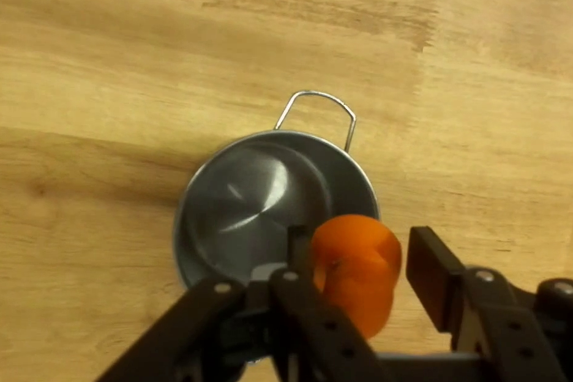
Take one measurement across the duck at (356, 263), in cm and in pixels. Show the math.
Physical span ≈ 3.7 cm
Opposite edges: (320, 226), (392, 299)
Span in pixels = sqrt((392 - 320)^2 + (299 - 226)^2) = 103 px
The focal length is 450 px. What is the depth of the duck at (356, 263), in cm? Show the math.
Distance = focal length * physical span / span in pixels = 450 * 3.7 / 103 = 16.2 cm
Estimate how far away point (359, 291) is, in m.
0.153
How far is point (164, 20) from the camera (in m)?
0.242
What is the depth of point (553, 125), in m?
0.295
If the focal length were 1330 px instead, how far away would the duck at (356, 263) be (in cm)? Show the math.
Distance = focal length * physical span / span in pixels = 1330 * 3.7 / 103 = 47.8 cm
